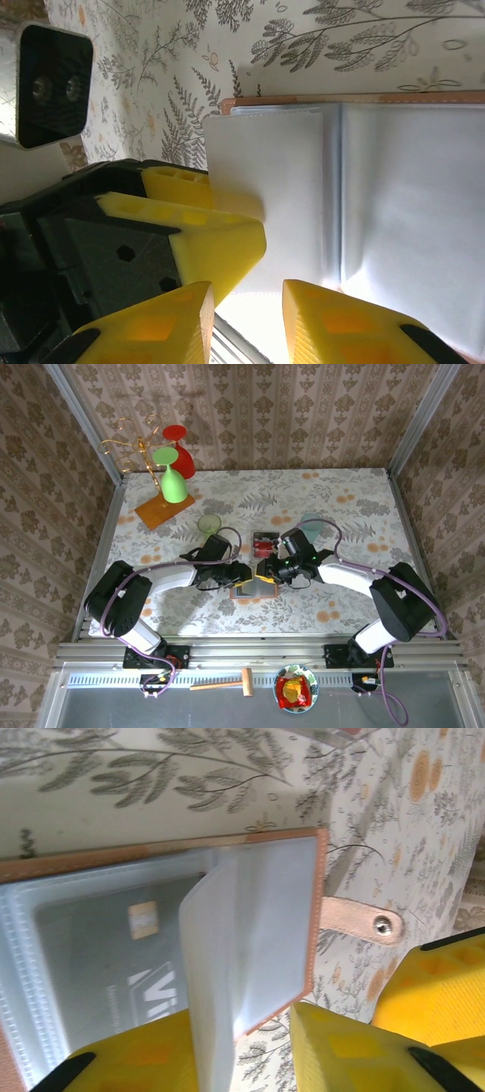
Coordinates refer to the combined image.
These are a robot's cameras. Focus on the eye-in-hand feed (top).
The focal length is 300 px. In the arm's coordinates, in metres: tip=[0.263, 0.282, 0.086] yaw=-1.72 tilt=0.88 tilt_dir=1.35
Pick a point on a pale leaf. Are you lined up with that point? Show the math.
Pale leaf: pixel (265, 166)
Spot straight below the gripper: (359, 225)
Gap right in the image ≈ -0.033 m
Gap up in the image ≈ 0.025 m
Image right, in the arm's axes = (cos(yaw), sin(yaw)) = (cos(-1.72), sin(-1.72)) = (-0.149, -0.989)
Image up, in the arm's axes = (-sin(yaw), cos(yaw)) = (0.989, -0.149)
Move = gap right * image right + gap up * image up = -0.033 * (-0.149, -0.989) + 0.025 * (0.989, -0.149) = (0.030, 0.029) m
Goal = tip + move = (0.263, 0.282) + (0.030, 0.029) = (0.293, 0.311) m
Distance to move = sqrt(0.030^2 + 0.029^2) = 0.042 m
Lined up (within 0.02 m)? 0.042 >= 0.02, so no
